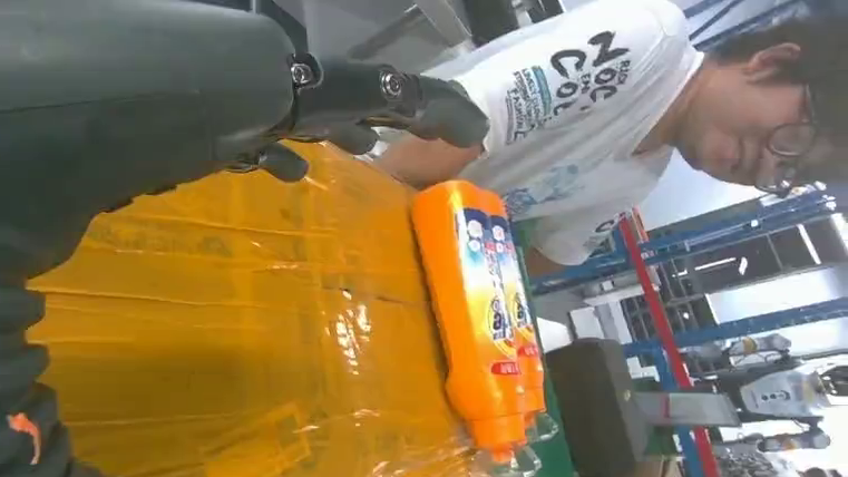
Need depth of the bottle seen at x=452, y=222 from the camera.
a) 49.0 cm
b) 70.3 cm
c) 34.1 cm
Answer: a
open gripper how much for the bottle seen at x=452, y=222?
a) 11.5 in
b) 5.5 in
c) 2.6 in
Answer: c
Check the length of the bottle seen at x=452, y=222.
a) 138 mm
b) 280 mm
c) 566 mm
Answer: b
